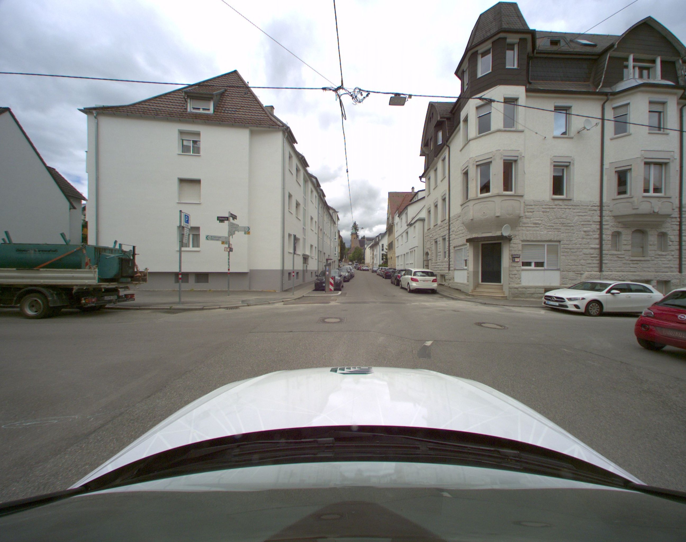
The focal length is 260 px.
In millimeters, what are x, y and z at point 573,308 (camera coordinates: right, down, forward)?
(8842, 1507, 10078)

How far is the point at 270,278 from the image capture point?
15.7 metres

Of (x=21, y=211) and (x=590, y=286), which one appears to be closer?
(x=590, y=286)

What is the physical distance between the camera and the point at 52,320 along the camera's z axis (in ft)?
23.5

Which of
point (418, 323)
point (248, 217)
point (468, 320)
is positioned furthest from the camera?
point (248, 217)

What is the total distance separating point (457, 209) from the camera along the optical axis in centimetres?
1753

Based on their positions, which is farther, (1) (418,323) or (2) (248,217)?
(2) (248,217)

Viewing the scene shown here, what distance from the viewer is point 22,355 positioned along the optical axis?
4.38 meters

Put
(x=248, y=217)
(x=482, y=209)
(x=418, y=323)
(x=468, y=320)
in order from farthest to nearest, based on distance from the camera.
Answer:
(x=248, y=217)
(x=482, y=209)
(x=468, y=320)
(x=418, y=323)

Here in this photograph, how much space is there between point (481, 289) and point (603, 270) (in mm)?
6369

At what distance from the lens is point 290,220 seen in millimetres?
17914

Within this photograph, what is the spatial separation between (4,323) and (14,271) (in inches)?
61.6

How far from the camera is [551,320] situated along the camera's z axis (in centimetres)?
863

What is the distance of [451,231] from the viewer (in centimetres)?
1865

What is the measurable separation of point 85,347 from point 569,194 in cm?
2023

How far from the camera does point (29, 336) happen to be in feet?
18.3

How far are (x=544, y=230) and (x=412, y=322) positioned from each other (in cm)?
1163

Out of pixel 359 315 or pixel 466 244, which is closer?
pixel 359 315

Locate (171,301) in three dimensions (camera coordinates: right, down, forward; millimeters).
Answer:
(-7599, 1337, 11046)

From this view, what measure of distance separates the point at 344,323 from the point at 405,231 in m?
31.7

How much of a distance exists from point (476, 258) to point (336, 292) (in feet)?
27.6

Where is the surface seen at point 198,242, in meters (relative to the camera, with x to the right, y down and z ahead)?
(-8.95, -1.57, 15.34)

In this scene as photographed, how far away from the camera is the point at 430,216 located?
2506cm
